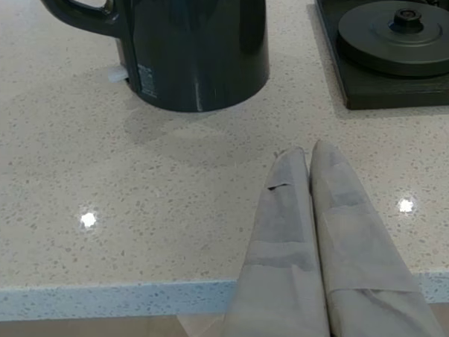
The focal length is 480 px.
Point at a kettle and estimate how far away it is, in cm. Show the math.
Pixel: (189, 5)
Edges: (52, 14), (266, 14)
Span in the image = 266 − 52 = 214 px
Physical span ≈ 16.8 cm
Depth = focal length × physical span ÷ span in the image = 480 × 16.8 ÷ 214 = 37.7 cm
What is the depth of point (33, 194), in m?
0.374
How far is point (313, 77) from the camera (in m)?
0.484
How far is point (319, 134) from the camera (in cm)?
41.8
